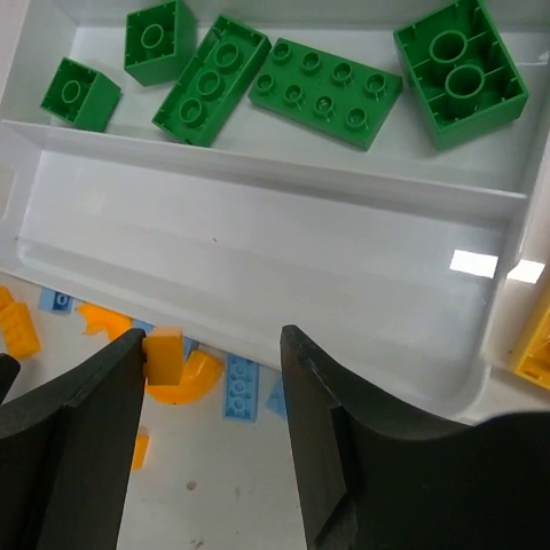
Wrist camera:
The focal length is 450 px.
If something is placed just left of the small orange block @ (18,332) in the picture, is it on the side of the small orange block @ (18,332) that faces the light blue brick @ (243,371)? no
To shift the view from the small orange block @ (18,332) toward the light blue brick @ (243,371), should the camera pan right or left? right
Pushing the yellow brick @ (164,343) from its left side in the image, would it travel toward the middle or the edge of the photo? the middle
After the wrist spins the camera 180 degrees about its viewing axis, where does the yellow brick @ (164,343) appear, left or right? right
